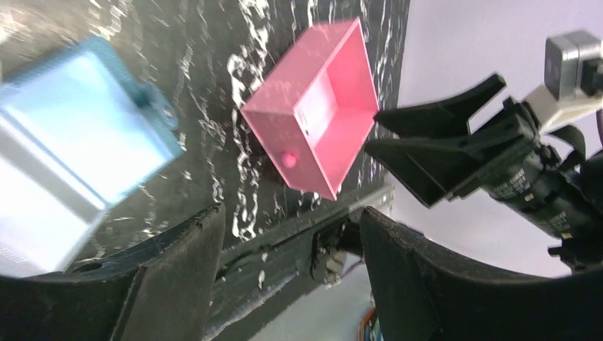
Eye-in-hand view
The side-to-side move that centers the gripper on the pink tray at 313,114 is 2.7 centimeters to the right.
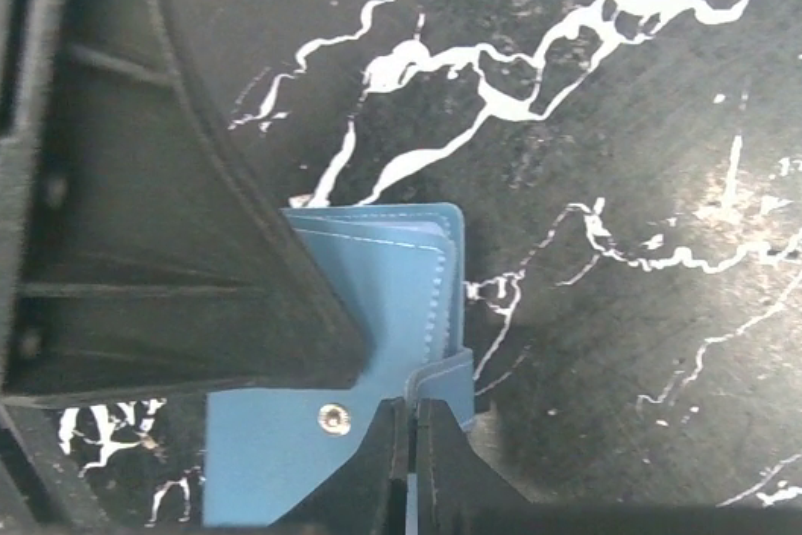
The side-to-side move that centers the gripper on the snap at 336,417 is 1.5 centimeters to the left.
